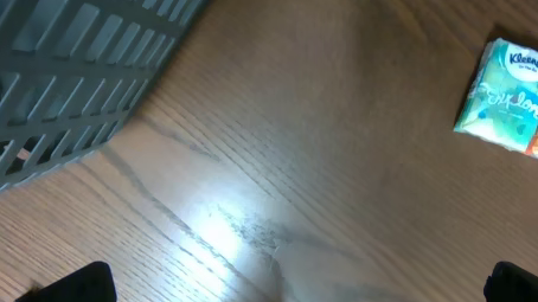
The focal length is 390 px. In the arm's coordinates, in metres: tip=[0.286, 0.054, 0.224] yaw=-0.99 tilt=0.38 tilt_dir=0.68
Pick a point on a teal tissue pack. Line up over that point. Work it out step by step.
Teal tissue pack: at (519, 72)
Spot straight below the gripper: (305, 168)
Offset right in the picture ≈ 0.158 m
Offset up in the picture ≈ 0.078 m
Picture right, in the arm's axes = (cos(yaw), sin(yaw)) = (cos(-0.99), sin(-0.99)) = (0.549, -0.836)
Picture up, in the arm's axes = (-sin(yaw), cos(yaw)) = (0.836, 0.549)
Move = offset right × picture right + offset up × picture up = 0.158 × (0.549, -0.836) + 0.078 × (0.836, 0.549) = (0.152, -0.089) m
New position = tip + move = (0.286, 0.054) + (0.152, -0.089) = (0.438, -0.035) m
Length of the move = √(0.152² + (-0.089)²) = 0.176 m
Lined up already (within 0.02 m)? 0.176 ≥ 0.02, so no
